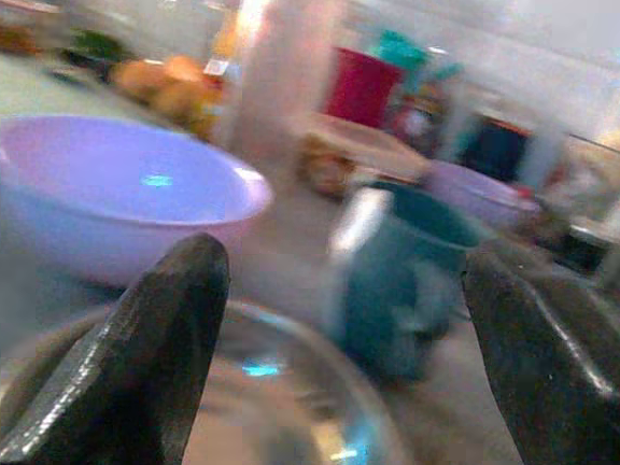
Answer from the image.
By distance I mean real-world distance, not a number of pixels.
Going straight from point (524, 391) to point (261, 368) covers 159 mm.
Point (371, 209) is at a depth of 230 mm.
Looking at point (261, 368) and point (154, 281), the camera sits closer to point (154, 281).
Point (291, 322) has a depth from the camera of 225 mm.
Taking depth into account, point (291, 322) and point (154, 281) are 159 mm apart.
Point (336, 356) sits 213 mm from the camera.
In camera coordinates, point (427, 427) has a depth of 223 mm.
